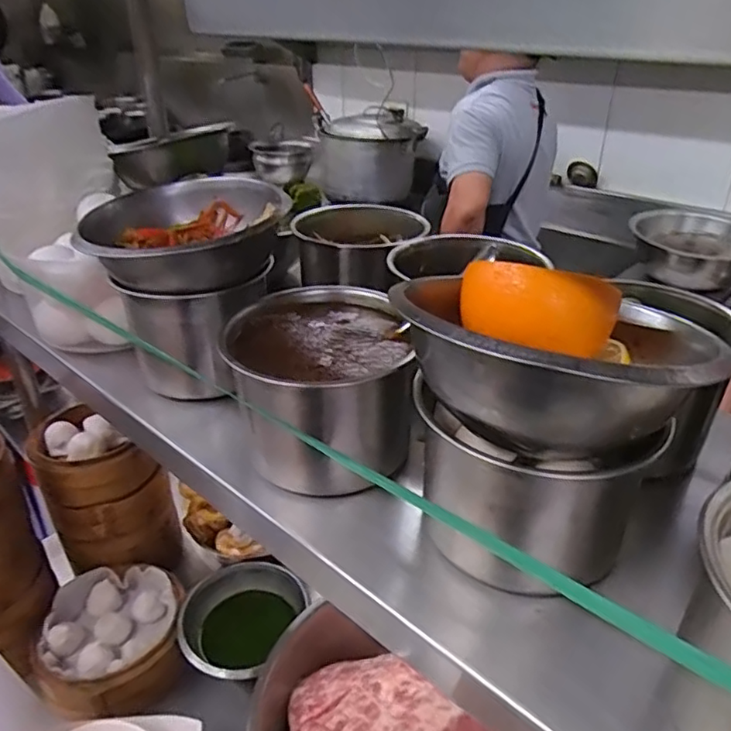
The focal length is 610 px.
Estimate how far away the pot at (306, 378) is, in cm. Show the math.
Edges: (319, 286), (319, 498)
Actual size ≈ 13.5 cm
Size in the image = 498 − 286 = 212 px
Distance = focal length × actual size / size in the image = 610 × 13.5 / 212 = 38.8 cm
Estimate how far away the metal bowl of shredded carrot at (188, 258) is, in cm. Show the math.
Edges: (73, 245), (291, 205)
Actual size ≈ 16.2 cm
Size in the image = √((291 − 73)² + (245 − 205)²) = 222 px
Distance = focal length × actual size / size in the image = 610 × 16.2 / 222 = 44.5 cm
